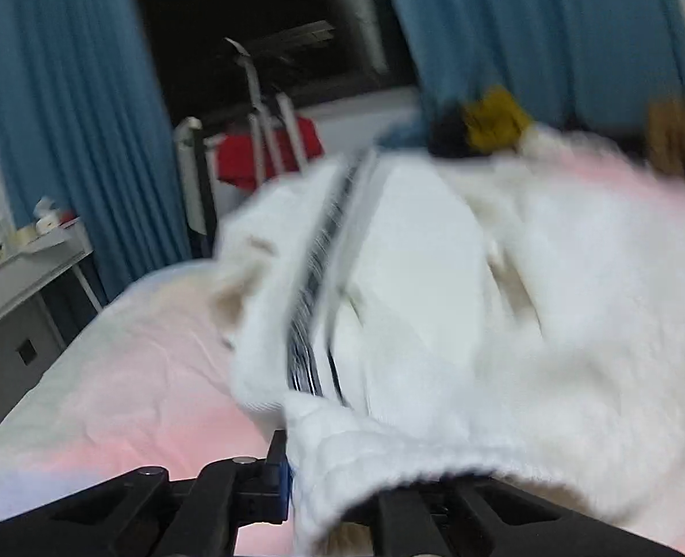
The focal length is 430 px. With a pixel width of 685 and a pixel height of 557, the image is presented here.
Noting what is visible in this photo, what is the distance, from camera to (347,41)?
1783mm

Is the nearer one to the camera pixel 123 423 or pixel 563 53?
pixel 123 423

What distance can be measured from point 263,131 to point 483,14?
1042 mm

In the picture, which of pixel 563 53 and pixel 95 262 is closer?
pixel 563 53

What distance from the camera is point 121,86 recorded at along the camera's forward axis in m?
1.66

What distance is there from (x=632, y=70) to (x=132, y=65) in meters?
2.22

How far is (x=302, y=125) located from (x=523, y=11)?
3.538 ft

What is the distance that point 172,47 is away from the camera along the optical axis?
1.77m

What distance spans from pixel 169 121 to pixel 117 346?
168.8 centimetres

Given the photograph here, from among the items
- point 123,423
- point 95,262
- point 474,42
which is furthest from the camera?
point 95,262

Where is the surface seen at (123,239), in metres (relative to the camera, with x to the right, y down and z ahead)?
(-1.037, -0.217, 1.902)

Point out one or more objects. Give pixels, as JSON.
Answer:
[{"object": "sweatpants", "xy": [472, 305]}]

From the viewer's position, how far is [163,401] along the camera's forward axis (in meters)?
0.38

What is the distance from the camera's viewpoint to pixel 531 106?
5.258 ft

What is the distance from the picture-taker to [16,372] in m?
1.63

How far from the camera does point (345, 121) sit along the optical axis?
1750mm

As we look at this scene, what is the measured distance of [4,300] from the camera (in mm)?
1198

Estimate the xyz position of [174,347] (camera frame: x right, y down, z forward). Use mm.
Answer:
(-192, 76, 470)
